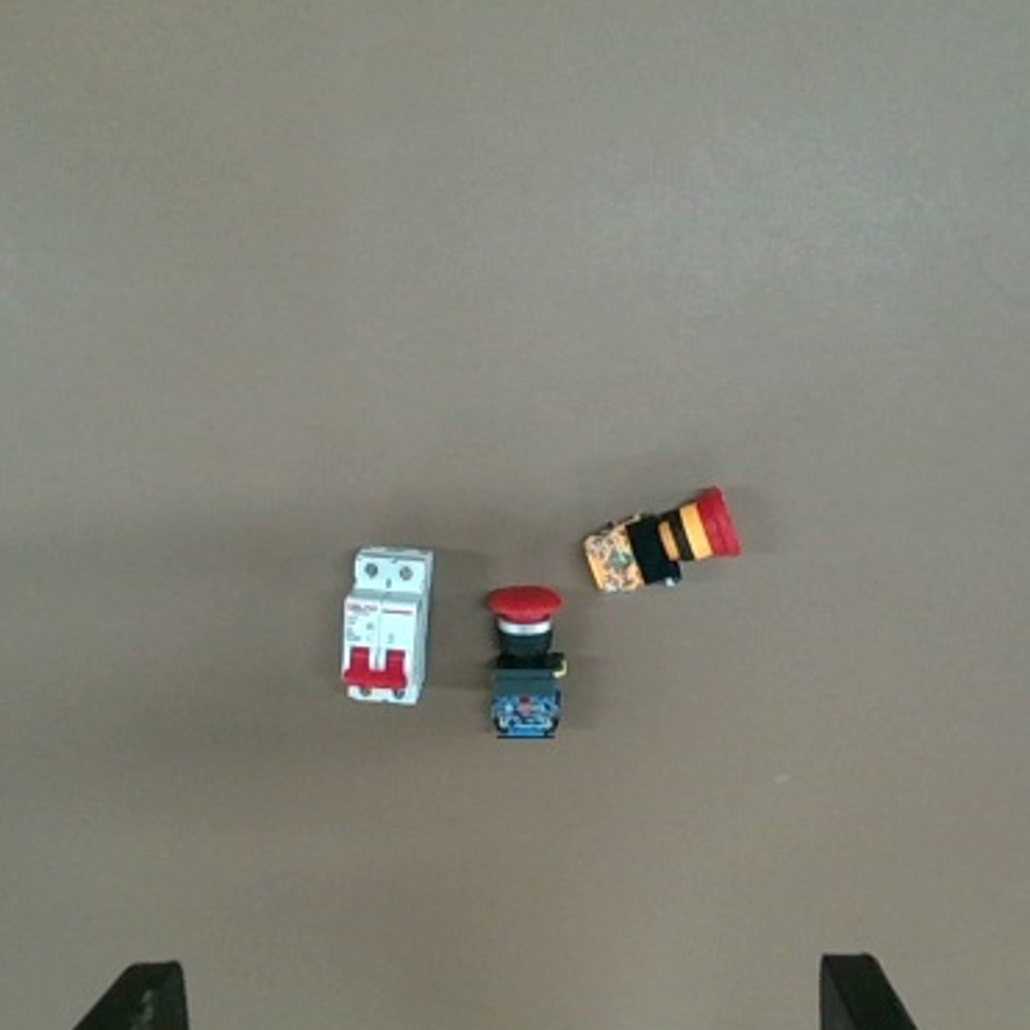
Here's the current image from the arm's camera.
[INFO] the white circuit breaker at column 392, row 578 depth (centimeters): 54.4
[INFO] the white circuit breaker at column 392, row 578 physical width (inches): 1.5
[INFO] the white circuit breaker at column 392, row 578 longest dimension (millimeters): 77
